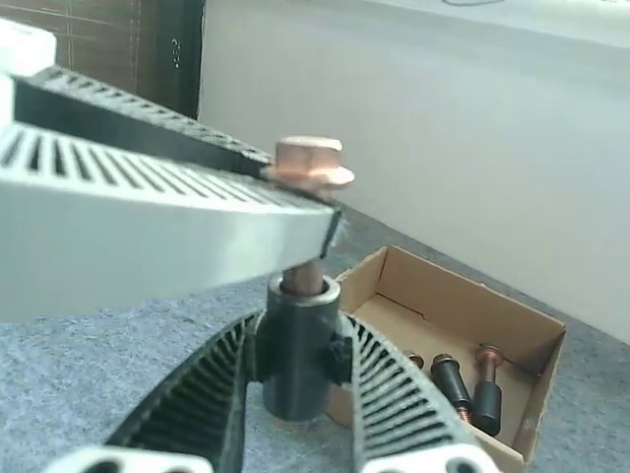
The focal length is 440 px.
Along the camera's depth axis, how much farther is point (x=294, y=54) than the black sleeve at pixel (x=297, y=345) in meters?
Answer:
0.487
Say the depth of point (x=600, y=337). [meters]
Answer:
0.418
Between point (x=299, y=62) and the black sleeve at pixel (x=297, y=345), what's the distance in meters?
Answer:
0.550
